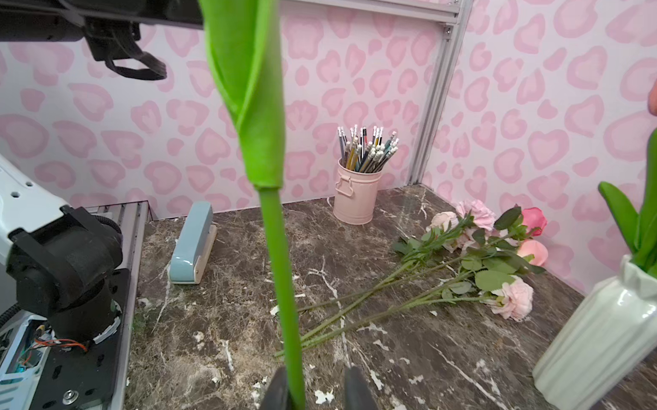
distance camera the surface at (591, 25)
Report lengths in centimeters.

Close to 51.6 cm.

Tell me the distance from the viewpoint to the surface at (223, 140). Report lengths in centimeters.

Approximately 62.9 cm.

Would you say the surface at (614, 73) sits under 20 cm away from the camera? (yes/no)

no

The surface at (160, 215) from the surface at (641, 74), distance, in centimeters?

~90.9 cm

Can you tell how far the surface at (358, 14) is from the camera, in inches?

Approximately 24.9 in.

